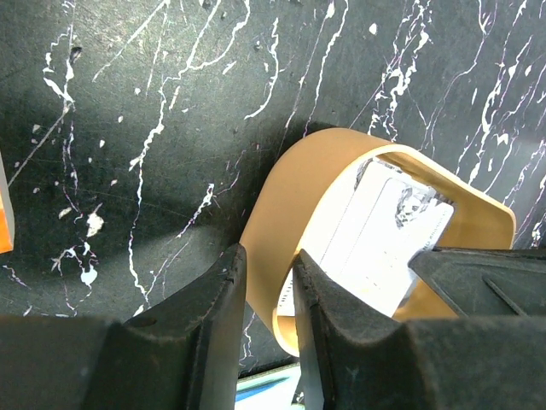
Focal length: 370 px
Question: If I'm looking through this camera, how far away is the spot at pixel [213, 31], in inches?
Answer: approximately 5.2 inches

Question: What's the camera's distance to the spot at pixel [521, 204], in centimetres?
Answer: approximately 33.4 centimetres

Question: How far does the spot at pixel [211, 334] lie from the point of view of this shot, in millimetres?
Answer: approximately 71 millimetres

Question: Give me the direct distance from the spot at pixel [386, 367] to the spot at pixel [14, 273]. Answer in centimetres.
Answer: approximately 13.7 centimetres

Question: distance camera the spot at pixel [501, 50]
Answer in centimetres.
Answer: approximately 22.8 centimetres

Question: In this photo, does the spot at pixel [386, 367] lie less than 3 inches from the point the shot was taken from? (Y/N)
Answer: Y

